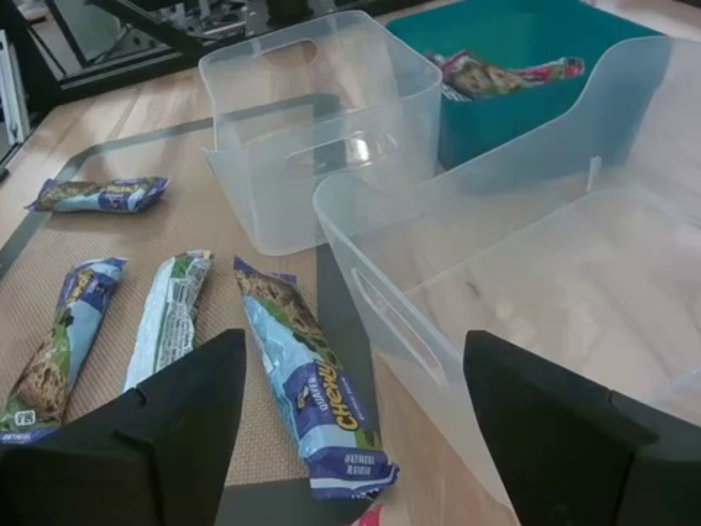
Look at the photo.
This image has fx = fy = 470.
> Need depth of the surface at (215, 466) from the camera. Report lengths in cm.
About 8.3 centimeters from the camera.
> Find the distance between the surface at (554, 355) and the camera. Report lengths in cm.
I'd say 21.4 centimeters.
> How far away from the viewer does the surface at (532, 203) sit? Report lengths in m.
0.283 meters from the camera.
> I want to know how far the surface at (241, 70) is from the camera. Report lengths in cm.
I'd say 45.0 centimeters.
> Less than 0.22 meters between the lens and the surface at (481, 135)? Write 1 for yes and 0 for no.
0
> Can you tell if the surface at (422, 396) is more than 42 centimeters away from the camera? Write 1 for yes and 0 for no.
0
